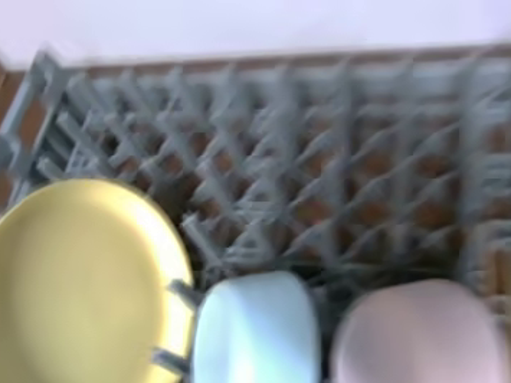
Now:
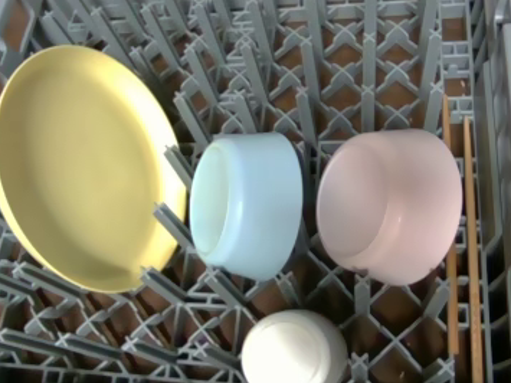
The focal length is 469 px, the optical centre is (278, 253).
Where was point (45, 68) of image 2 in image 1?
[42, 206]
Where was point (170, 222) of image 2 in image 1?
[170, 364]
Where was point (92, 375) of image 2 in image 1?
out of view
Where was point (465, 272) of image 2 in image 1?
out of view
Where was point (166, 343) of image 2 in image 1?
out of view
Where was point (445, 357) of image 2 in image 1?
out of view
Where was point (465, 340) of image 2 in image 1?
out of view
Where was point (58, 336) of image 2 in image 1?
out of view
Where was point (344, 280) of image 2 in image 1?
out of view
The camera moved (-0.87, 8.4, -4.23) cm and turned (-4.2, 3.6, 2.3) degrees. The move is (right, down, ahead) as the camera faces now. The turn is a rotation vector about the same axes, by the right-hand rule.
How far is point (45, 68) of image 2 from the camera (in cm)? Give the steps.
In image 1: (42, 206)
Lens distortion: small
Corrected for the turn = (42, 206) rotated by (4.2, -3.6, -2.3) degrees = (-1, 179)
Shift in y = 179 - 68 = 111 px
Pixels from centre = 179 - 253 = -74 px
Depth = (focal length × move down - pixels from centre × move ahead) / shift = (469 × 8.4 - (-74) × (-4.23)) / 111 = (3939.6 - 313.02) / 111 = 3626.58 / 111 = 32.7 cm
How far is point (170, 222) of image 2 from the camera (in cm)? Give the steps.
In image 1: (170, 364)
Lens distortion: small
Corrected for the turn = (170, 364) rotated by (4.2, -3.6, -2.3) degrees = (144, 335)
Shift in y = 335 - 222 = 113 px
Pixels from centre = 335 - 253 = 82 px
Depth = (focal length × move down - pixels from centre × move ahead) / shift = (469 × 8.4 - 82 × (-4.23)) / 113 = (3939.6 - (-346.86)) / 113 = 4286.46 / 113 = 37.9 cm
